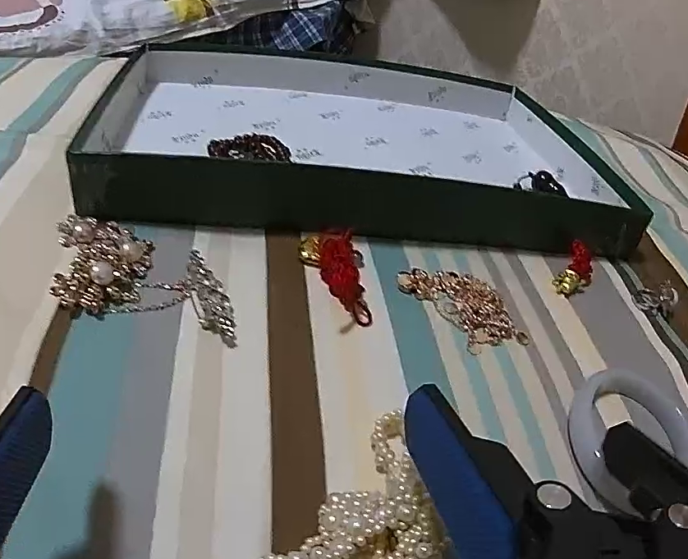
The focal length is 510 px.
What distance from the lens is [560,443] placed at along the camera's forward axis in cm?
17.3

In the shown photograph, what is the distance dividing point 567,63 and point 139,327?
95.6 cm

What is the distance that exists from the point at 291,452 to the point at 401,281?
0.098 m

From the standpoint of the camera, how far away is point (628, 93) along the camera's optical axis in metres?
0.808

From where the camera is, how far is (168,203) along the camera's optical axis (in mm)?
218

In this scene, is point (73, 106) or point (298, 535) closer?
point (298, 535)

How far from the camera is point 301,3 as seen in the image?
86.5cm

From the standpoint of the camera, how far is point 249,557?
121mm

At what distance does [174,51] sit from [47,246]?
23.4cm

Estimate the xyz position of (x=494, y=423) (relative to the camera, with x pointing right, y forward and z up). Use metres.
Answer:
(0.057, 0.176, -0.052)

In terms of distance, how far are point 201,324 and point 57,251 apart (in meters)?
0.078

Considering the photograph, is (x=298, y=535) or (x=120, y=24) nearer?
(x=298, y=535)

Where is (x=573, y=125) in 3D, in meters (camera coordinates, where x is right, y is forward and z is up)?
(0.250, 0.480, 0.155)

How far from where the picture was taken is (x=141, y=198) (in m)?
0.213

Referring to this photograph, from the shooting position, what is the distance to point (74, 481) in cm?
12.2

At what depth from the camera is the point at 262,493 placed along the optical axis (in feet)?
0.449

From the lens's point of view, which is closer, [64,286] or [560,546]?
[560,546]

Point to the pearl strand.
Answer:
(362, 527)
